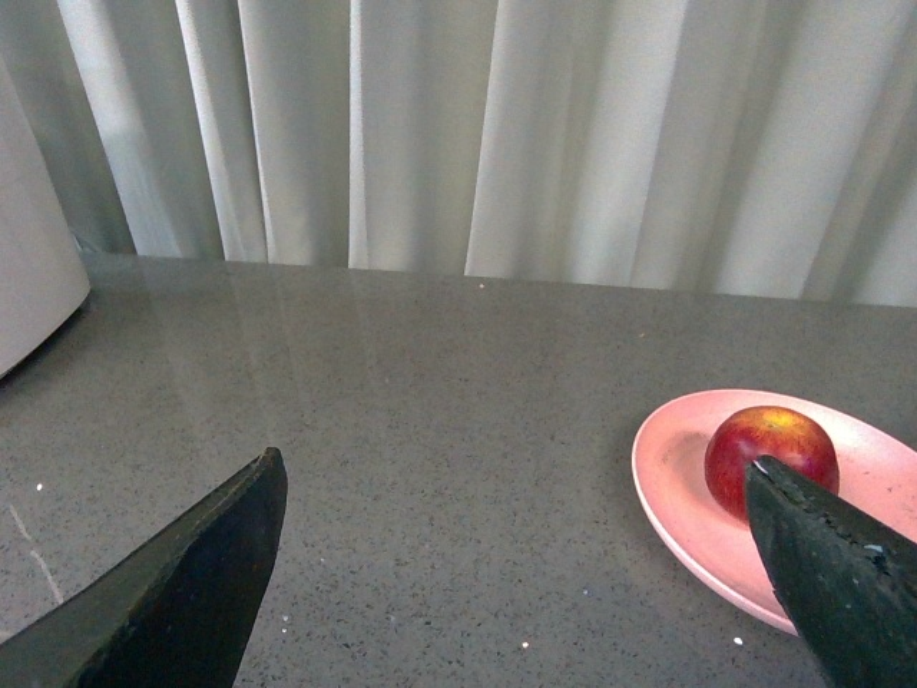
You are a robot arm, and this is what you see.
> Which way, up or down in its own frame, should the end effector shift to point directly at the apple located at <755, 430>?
Move down.
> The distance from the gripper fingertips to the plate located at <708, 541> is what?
approx 33.5 centimetres
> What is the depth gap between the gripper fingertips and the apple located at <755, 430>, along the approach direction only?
21.9 centimetres forward.
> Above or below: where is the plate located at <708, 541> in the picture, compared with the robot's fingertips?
The plate located at <708, 541> appears below the robot's fingertips in the picture.
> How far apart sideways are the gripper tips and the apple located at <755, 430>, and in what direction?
Looks like 18.7 centimetres right.
